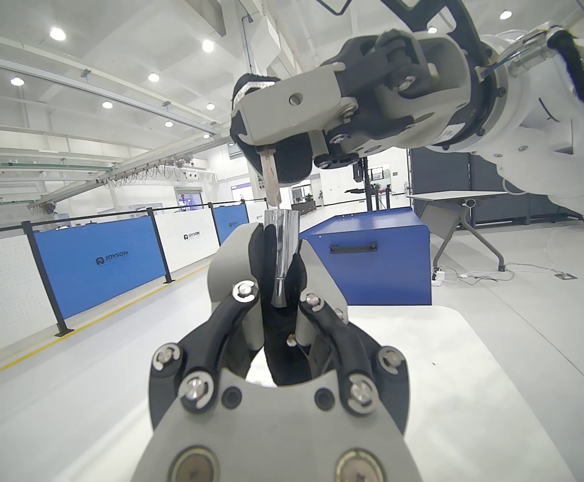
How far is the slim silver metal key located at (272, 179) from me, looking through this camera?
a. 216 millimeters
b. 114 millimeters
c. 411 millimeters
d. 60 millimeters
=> b
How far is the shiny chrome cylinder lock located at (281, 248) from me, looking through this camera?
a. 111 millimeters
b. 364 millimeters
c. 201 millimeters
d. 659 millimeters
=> a
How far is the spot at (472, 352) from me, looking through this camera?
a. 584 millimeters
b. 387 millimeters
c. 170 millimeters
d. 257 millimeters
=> b
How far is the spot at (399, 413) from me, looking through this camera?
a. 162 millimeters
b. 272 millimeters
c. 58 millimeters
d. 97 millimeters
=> c
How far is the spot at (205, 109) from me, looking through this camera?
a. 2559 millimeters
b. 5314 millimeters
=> b
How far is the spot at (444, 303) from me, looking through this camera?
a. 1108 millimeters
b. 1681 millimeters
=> b
